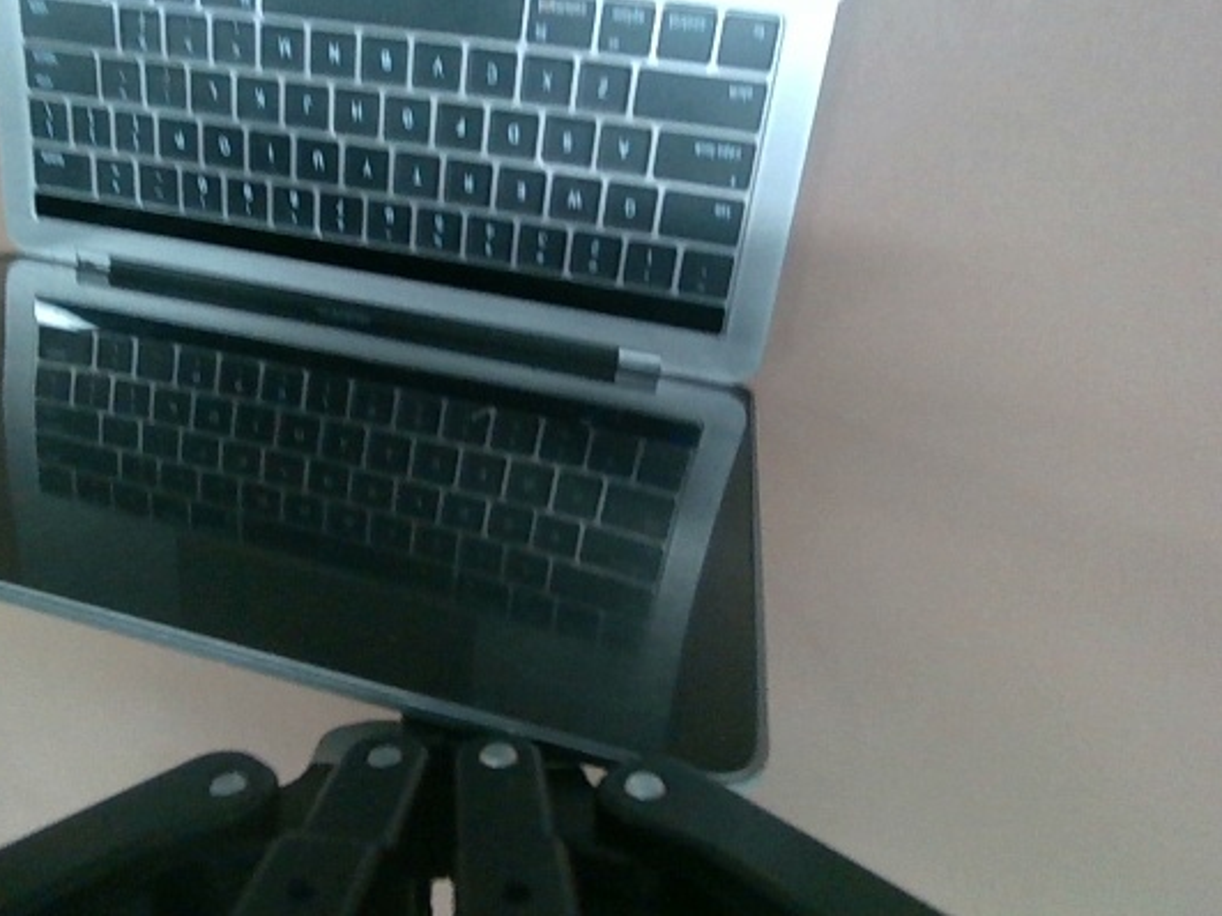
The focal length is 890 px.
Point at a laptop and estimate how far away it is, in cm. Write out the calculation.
Pixel: (408, 116)
Edge pixels: (10, 281), (776, 281)
Size in the image = 776 − 10 = 766 px
Actual size ≈ 28.2 cm
Distance = focal length × actual size / size in the image = 890 × 28.2 / 766 = 32.8 cm
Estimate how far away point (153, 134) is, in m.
0.33
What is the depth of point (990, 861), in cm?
35.8
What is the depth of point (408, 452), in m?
0.22
